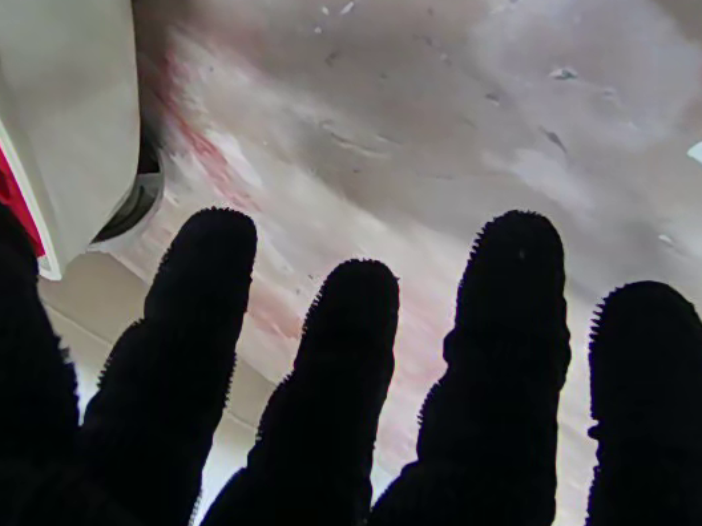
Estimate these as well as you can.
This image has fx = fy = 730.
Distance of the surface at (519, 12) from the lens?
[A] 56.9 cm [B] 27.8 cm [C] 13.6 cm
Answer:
[C] 13.6 cm
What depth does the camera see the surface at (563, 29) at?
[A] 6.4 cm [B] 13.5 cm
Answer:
[B] 13.5 cm
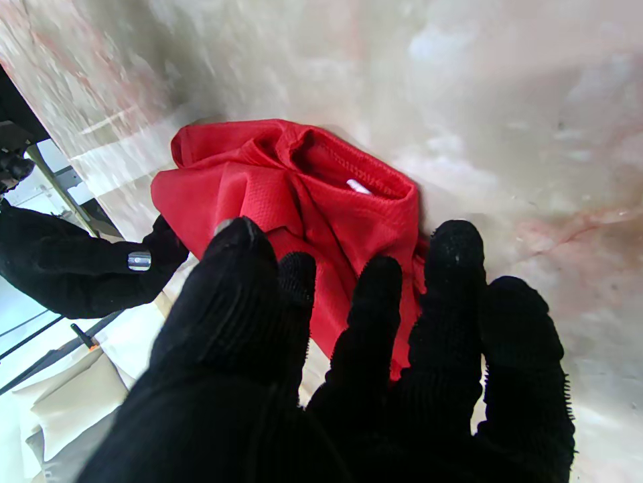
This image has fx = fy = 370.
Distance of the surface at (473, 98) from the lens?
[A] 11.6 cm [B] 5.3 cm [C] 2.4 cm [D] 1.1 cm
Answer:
[A] 11.6 cm
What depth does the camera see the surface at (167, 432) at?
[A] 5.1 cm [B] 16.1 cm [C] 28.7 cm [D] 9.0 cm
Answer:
[A] 5.1 cm
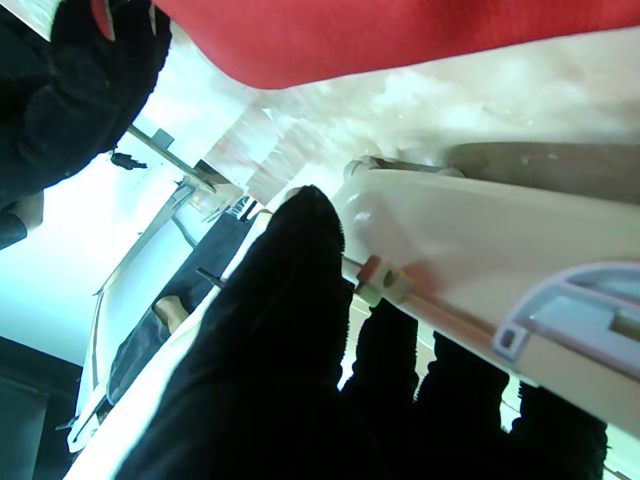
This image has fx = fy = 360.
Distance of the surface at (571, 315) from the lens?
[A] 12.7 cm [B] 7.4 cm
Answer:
[B] 7.4 cm
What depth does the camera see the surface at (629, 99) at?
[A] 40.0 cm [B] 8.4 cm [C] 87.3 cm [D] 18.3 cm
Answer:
[B] 8.4 cm
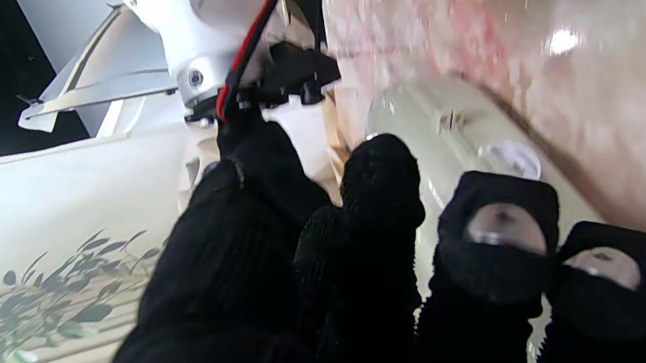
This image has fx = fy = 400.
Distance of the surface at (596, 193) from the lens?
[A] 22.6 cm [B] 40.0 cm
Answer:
[A] 22.6 cm
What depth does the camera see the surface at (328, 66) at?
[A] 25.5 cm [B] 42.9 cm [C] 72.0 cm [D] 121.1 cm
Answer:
[A] 25.5 cm
